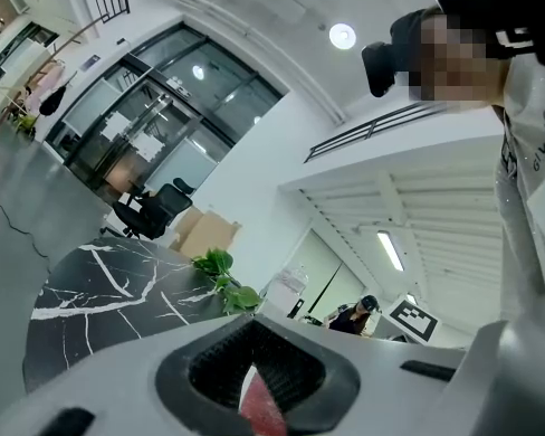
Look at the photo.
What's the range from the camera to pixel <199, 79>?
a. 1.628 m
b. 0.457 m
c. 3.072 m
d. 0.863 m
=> c. 3.072 m
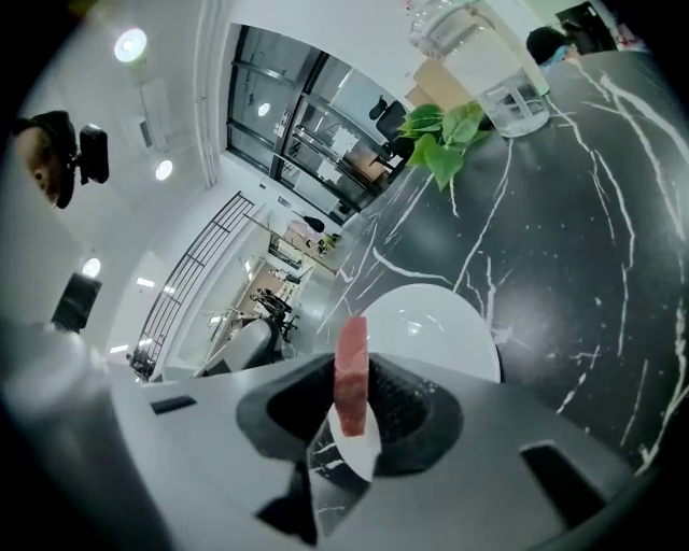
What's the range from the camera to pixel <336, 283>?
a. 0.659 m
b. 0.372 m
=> b. 0.372 m
